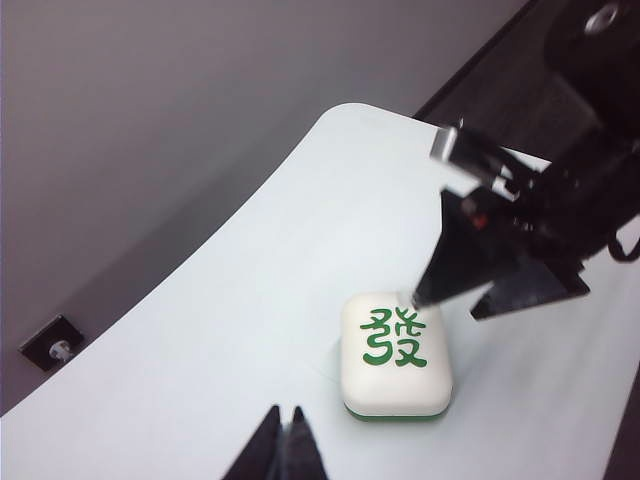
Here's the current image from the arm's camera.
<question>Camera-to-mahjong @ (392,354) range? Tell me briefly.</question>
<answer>The mahjong @ (392,354) is at a depth of 35.2 centimeters.</answer>
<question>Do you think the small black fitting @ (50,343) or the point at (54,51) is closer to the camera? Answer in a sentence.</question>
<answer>Comparing the small black fitting @ (50,343) and the point at (54,51), the smaller distance from the camera belongs to the point at (54,51).</answer>
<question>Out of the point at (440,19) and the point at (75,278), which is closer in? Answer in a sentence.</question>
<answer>For the point at (440,19) versus the point at (75,278), closer to the camera is the point at (75,278).</answer>
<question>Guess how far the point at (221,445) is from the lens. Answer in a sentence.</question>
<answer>From the lens, the point at (221,445) is about 38.3 centimeters away.</answer>
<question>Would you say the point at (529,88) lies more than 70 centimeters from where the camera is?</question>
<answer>yes</answer>
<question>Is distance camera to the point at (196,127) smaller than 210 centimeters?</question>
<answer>yes</answer>
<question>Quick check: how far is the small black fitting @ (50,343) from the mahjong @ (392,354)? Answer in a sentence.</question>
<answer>The distance of the small black fitting @ (50,343) from the mahjong @ (392,354) is about 71.6 centimeters.</answer>
